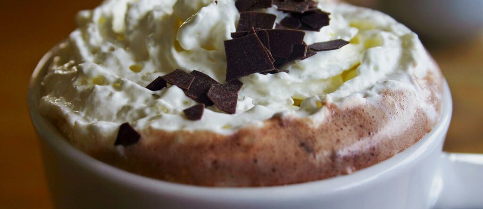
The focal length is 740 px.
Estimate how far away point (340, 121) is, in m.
0.158
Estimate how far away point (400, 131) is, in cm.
16.2
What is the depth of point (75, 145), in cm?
16.1
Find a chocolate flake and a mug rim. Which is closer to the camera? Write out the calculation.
Chocolate flake: pixel (246, 57), depth ≈ 17.7 cm
Mug rim: pixel (230, 194), depth ≈ 14.5 cm
Depths: 14.5 < 17.7
Closer: mug rim
